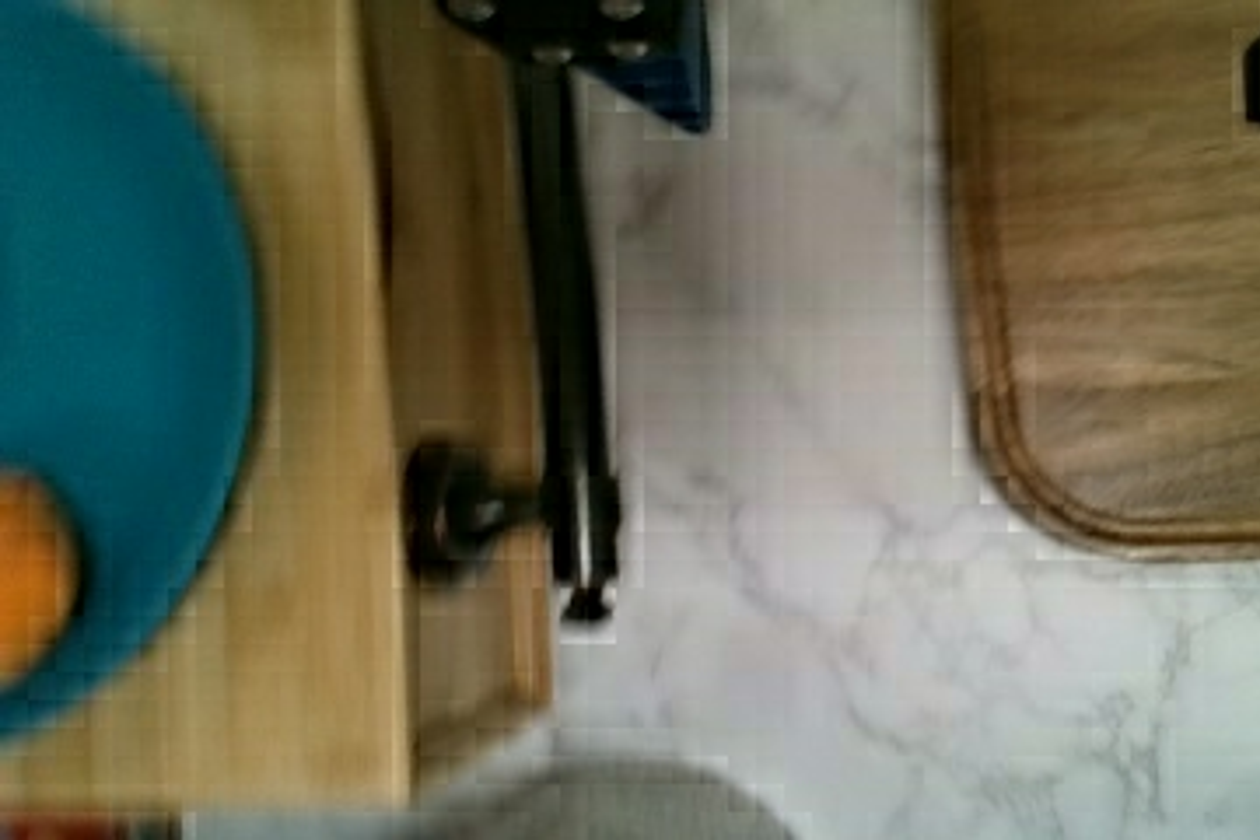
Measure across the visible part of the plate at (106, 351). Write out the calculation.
Actual size ~ 17.1 cm
Edges: (129, 50), (129, 659)
Size in pixels = 659 - 50 = 609 px
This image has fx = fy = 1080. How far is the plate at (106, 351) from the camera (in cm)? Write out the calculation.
Distance from the camera = focal length * actual size / size in pixels = 1080 * 17.1 / 609 = 30.3 cm
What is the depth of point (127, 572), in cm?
29.9
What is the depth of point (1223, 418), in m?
0.385
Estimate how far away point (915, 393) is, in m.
0.415
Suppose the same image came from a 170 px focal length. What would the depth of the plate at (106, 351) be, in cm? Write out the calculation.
Distance from the camera = focal length * actual size / size in pixels = 170 * 17.1 / 609 = 4.8 cm
